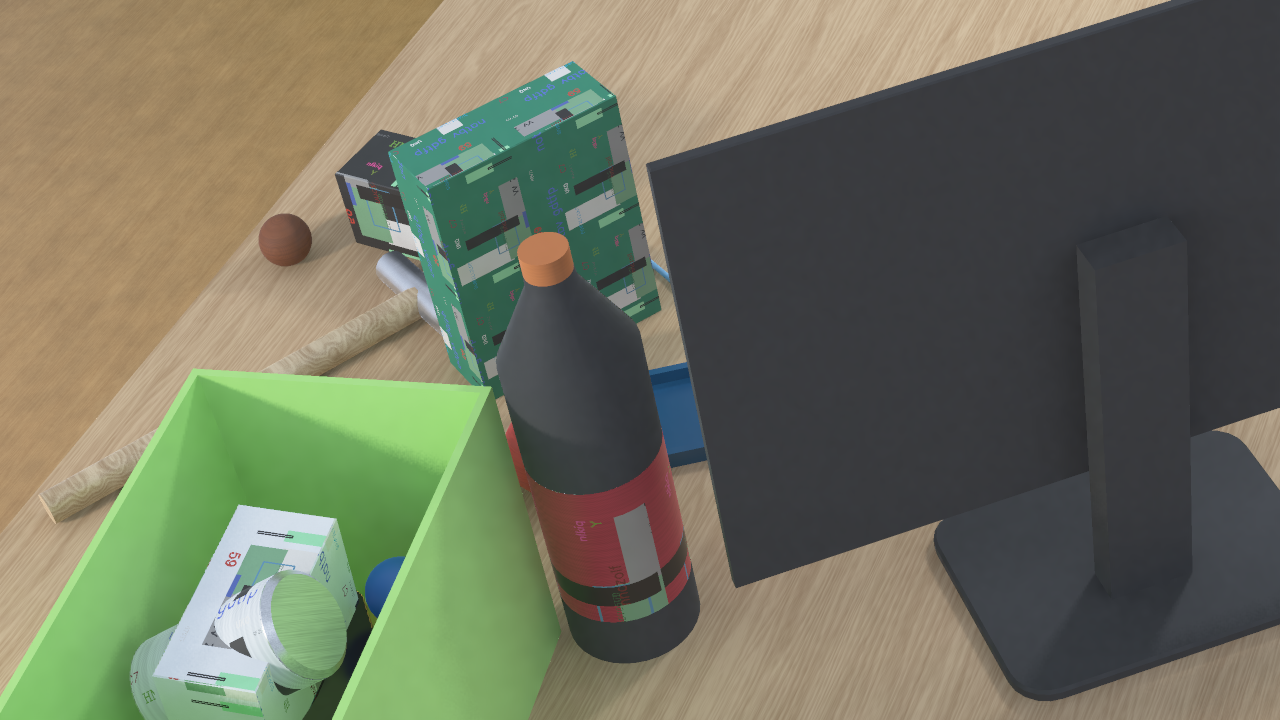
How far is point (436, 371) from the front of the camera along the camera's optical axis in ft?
5.72

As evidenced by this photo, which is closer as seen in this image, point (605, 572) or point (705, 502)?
point (605, 572)

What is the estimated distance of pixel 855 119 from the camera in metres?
1.20

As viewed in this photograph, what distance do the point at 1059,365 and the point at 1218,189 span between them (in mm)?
137

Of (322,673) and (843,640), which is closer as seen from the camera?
(322,673)

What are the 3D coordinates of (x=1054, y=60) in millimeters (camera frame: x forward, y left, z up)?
(1213, -217, 157)

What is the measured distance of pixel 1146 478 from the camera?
1.39 metres

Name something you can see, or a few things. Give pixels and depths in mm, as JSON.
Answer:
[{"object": "ball", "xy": [285, 239], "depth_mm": 1844}]

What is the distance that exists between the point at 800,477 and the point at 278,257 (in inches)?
25.54

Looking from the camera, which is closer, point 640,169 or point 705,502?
point 705,502

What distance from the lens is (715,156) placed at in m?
1.19

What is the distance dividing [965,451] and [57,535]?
0.69 m

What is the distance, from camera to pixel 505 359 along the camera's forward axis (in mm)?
1360

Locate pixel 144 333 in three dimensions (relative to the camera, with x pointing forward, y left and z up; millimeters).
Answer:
(3209, 687, 37)

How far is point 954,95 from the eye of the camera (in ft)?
3.97

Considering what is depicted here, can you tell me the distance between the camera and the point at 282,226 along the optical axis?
72.67 inches

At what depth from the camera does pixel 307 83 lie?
361.6 centimetres

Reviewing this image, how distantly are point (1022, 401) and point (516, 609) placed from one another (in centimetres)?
33.9
